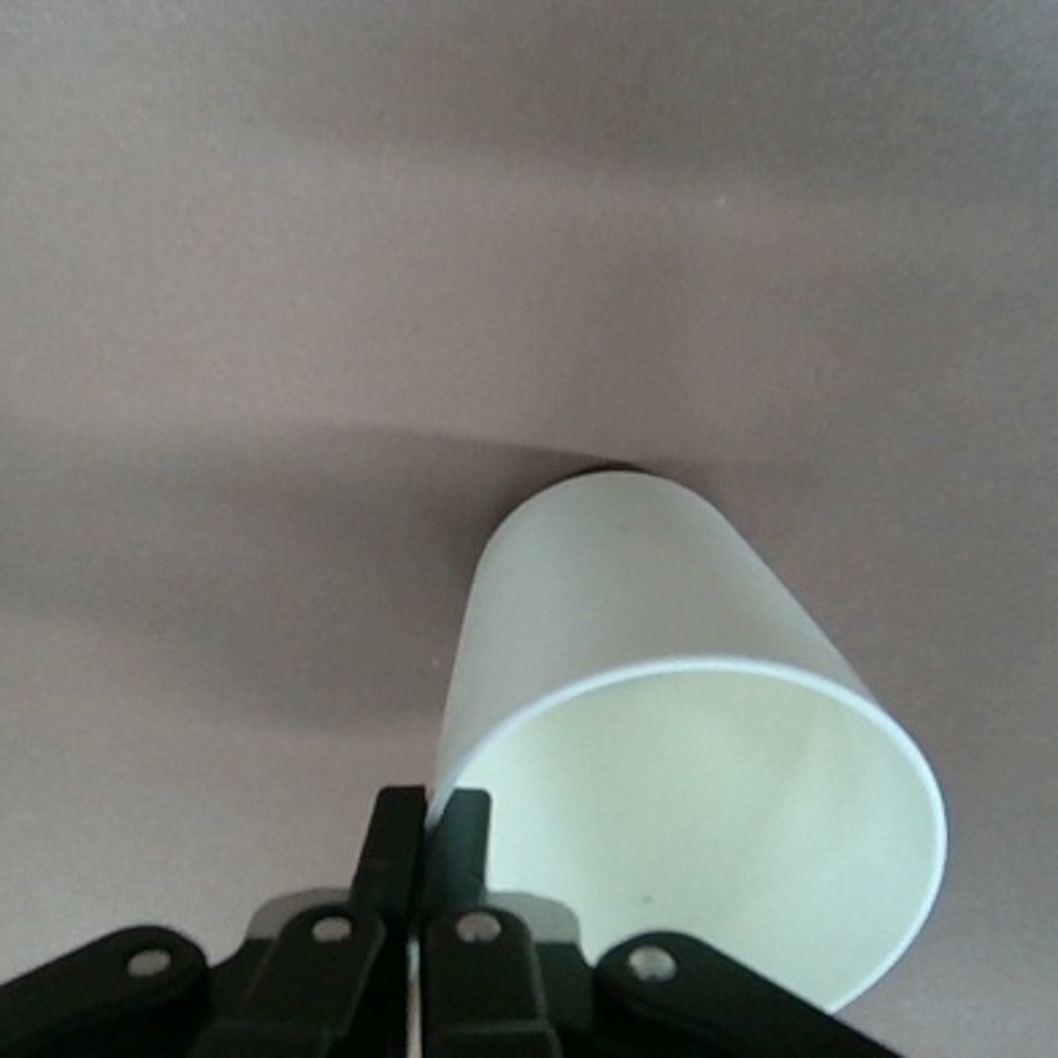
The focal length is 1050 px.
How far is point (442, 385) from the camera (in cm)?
20.6
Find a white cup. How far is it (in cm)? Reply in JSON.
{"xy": [694, 769], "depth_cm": 21.5}
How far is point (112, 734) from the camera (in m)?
0.242
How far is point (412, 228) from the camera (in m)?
0.192
